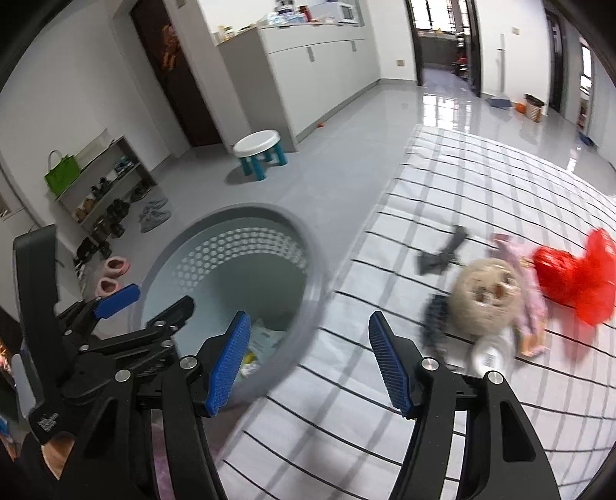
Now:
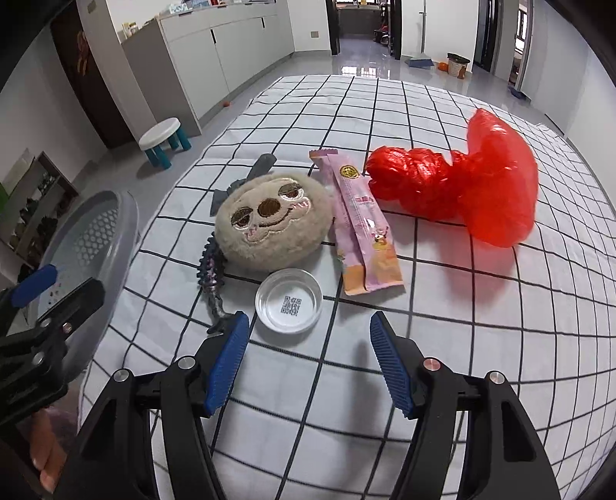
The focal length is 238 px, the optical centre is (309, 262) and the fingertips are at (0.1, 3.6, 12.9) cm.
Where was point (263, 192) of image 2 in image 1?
[493, 277]
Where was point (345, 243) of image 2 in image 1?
[522, 318]
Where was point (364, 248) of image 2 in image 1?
[535, 325]
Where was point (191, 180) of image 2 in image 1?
[383, 228]
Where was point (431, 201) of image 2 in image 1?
[566, 293]
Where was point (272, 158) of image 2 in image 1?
[464, 232]
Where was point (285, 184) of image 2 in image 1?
[504, 273]
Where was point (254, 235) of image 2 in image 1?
[490, 312]
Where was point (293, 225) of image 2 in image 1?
[512, 307]
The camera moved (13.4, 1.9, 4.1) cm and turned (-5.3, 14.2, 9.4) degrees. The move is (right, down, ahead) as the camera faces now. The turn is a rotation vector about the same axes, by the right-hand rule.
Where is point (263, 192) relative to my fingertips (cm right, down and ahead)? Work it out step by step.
Same point in image 1: (493, 277)
Lens distortion: too large to triangulate
Estimated depth: about 13.9 cm
Right of the camera: about -2.8 cm
Down from the camera: about -4.3 cm
Offset = (right, down, depth) - fingertips = (-2.8, -4.3, 13.9) - (0.1, 3.6, 12.9) = (-2.9, -7.9, 1.0) cm
Between the fingers? no
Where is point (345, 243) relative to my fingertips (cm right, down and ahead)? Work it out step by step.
Same point in image 1: (522, 318)
Lens distortion: too large to triangulate
Estimated depth: about 14.9 cm
Right of the camera = (x - centre x) * depth / focal length = (345 - 309) * 14.9 / 238 = 2.3 cm
Down from the camera = (y - centre y) * depth / focal length = (243 - 262) * 14.9 / 238 = -1.2 cm
Offset = (right, down, depth) - fingertips = (2.3, -1.2, 14.9) - (0.1, 3.6, 12.9) = (2.2, -4.8, 2.0) cm
Between the fingers? no
